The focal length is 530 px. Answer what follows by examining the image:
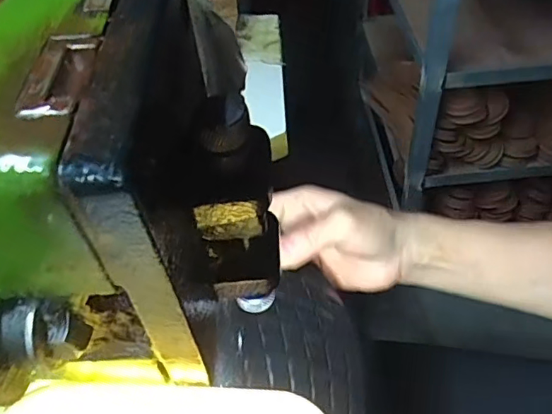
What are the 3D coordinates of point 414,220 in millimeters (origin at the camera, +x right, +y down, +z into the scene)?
(101, 9, 382)

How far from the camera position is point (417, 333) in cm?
72.2

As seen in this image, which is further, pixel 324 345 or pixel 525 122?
pixel 525 122

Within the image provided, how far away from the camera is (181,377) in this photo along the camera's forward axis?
13.3 cm

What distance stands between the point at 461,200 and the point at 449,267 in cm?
80.8

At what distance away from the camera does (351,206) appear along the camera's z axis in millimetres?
358

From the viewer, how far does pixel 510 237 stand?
0.39m

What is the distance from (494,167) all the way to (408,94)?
0.742ft

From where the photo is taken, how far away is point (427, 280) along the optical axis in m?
0.39

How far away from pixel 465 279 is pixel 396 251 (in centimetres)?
6.2

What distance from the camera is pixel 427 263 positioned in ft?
1.25

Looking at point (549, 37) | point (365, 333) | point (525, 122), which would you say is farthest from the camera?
point (525, 122)

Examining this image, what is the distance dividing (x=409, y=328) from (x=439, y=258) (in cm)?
36.6

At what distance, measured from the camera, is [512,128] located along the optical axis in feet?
3.24

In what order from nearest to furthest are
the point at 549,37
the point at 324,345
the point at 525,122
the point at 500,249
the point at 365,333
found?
the point at 324,345, the point at 500,249, the point at 365,333, the point at 549,37, the point at 525,122

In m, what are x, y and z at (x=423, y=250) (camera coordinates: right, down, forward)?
(0.106, 0.031, 0.376)

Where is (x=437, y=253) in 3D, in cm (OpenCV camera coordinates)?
(11.7, 3.3, 37.9)

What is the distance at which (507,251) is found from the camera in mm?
382

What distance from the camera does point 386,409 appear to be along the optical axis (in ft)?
1.85

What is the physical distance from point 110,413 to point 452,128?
0.93 m

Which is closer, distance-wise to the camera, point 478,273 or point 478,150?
point 478,273

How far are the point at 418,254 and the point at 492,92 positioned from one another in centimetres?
61.3
